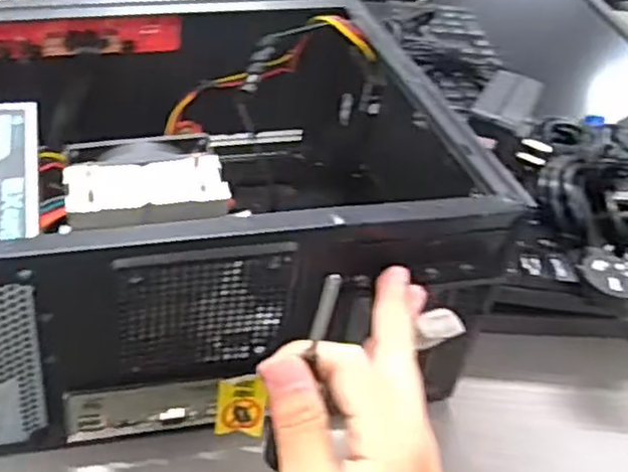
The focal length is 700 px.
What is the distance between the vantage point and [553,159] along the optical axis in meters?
0.571

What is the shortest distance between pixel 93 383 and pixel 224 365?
0.074 meters

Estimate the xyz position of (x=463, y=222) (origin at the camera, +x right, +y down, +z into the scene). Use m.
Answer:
(0.074, -0.009, 0.394)

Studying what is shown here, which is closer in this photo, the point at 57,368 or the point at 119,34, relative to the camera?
the point at 57,368

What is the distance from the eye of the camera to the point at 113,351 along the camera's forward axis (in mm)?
374

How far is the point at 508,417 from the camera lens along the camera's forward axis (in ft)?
1.696

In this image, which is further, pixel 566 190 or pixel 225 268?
pixel 566 190

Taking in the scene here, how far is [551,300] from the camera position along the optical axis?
52.5 centimetres

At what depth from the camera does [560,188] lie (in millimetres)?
531

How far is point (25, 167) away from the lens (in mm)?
372

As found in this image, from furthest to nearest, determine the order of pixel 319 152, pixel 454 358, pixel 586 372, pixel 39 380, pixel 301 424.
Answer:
1. pixel 319 152
2. pixel 586 372
3. pixel 454 358
4. pixel 39 380
5. pixel 301 424

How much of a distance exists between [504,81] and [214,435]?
356 mm

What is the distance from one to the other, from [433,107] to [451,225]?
0.321 feet

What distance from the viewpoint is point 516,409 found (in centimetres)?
51.7

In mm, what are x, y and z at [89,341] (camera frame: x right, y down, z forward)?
(-119, 56, 371)

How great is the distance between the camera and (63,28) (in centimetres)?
51.8

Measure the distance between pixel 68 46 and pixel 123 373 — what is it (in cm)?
27.0

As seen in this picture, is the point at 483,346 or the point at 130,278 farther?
the point at 483,346

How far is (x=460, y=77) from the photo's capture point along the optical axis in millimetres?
697

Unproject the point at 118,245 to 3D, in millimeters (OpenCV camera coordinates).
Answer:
(-96, 5, 337)

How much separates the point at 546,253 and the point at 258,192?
23.5 cm

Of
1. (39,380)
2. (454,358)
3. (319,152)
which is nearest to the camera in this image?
(39,380)
